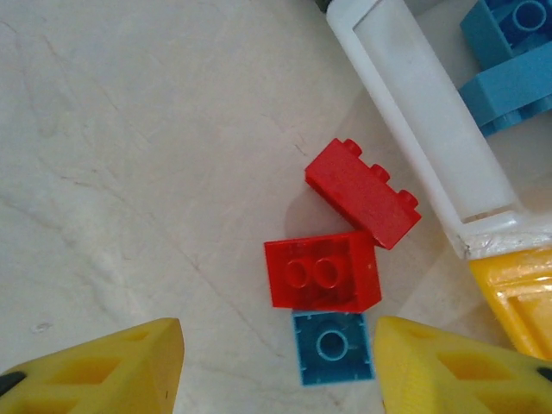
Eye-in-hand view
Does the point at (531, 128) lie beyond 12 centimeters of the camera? yes
